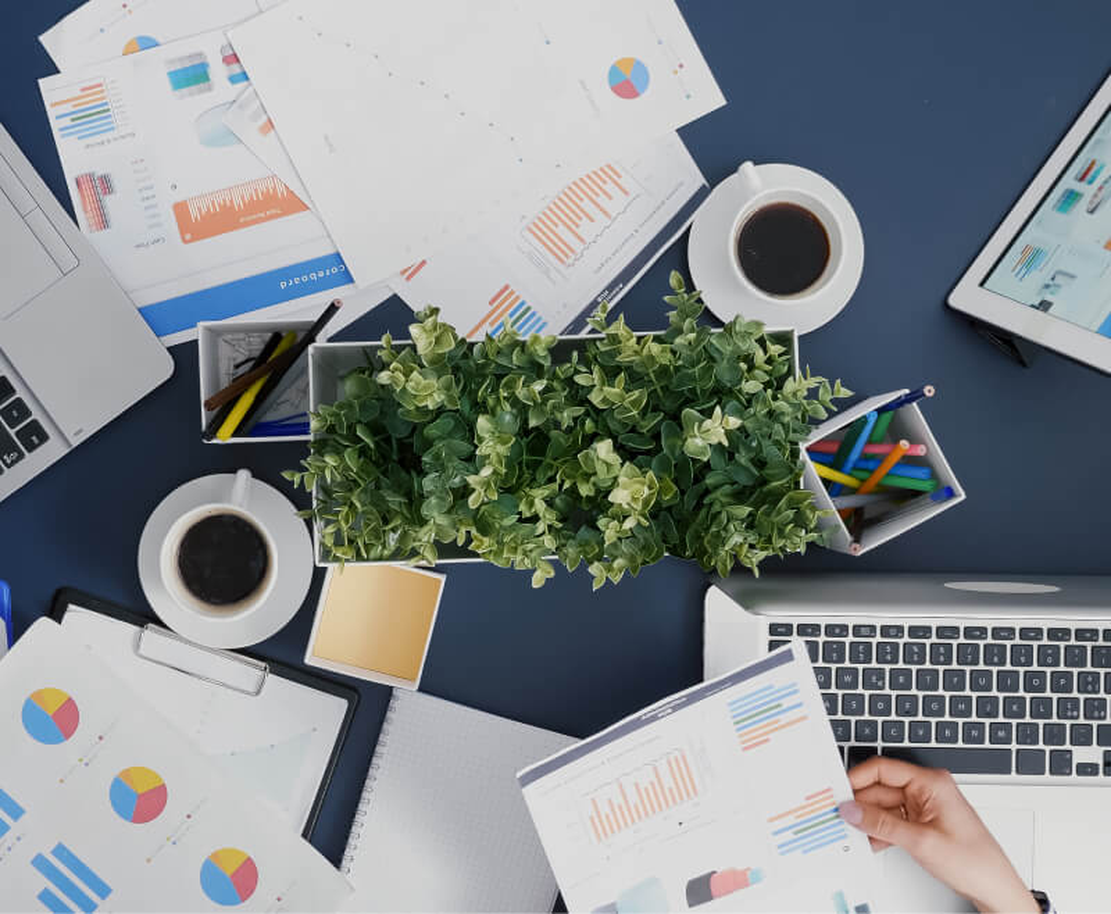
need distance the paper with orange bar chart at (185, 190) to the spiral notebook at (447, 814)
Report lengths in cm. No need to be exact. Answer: 50 centimeters
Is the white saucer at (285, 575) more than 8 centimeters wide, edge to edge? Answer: Yes
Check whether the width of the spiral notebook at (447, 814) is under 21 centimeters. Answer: Yes
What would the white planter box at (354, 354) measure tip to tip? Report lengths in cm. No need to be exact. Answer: 32 centimeters
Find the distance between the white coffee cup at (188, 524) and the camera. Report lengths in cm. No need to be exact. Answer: 102 centimeters
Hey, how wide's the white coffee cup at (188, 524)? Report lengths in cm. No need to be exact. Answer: 8 centimeters
